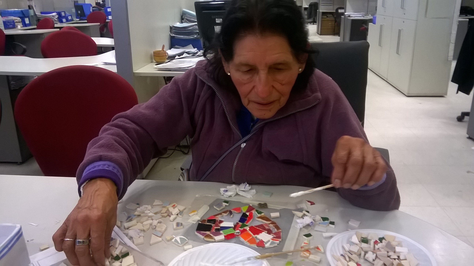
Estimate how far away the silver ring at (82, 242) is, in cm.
65.3
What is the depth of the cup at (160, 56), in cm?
291.0
